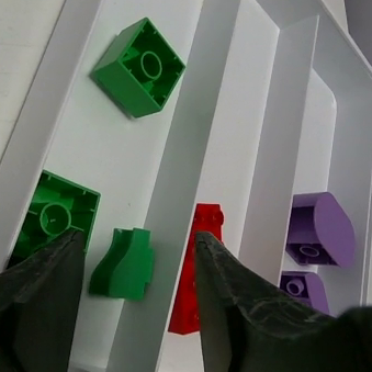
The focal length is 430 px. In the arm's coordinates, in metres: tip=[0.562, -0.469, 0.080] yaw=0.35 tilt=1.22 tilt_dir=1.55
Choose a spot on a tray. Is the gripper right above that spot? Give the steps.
Tray: pixel (189, 144)
Where the gripper would land: (55, 245)
Error right in the picture ≈ 0.061 m
Error up in the picture ≈ 0.053 m
Picture right, in the arm's axes = (cos(yaw), sin(yaw)) = (cos(0.35), sin(0.35)) = (0.939, 0.343)
Picture up, in the arm's axes = (-sin(yaw), cos(yaw)) = (-0.343, 0.939)
Move = error right × picture right + error up × picture up = 0.061 × (0.939, 0.343) + 0.053 × (-0.343, 0.939) = (0.039, 0.071) m
New position = tip + move = (0.562, -0.469) + (0.039, 0.071) = (0.601, -0.398) m
Distance to move = √(0.039² + 0.071²) = 0.081 m
Lined up (within 0.02 m)? 0.081 ≥ 0.02, so no
